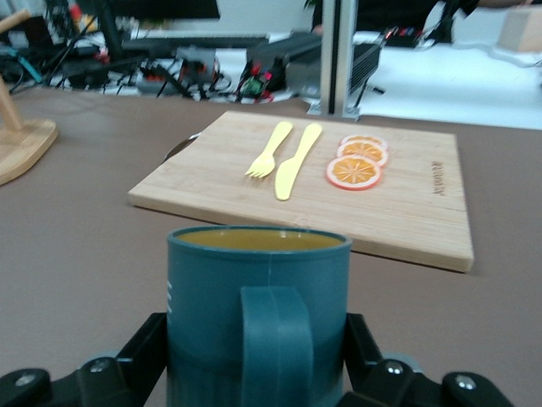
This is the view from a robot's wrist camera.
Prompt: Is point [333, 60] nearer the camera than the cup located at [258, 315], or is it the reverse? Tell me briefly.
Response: The closer one is the cup located at [258, 315].

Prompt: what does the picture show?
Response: a robot gripper's view of a blue-green mug in front of a wooden board with yellow utensils and orange slices on a table.

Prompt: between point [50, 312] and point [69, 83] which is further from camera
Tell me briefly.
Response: Point [69, 83] is further.

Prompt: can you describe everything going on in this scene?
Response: a teal mug with a yellow inside sits up front between black gripper fingers, on a brownish table. behind it is a light wooden cutting board with a yellow fork, a yellow knife and some orange slices on it, and part of a round wooden base shows at the left edge. the background has a white surface cluttered with cables and electronics, plus a metal post.

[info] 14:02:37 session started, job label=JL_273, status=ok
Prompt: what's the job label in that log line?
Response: it's JL_273

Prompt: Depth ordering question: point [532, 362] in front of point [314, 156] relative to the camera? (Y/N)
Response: Y

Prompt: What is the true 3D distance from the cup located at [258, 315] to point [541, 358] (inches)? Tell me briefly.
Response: Straight line: 8.5 in.

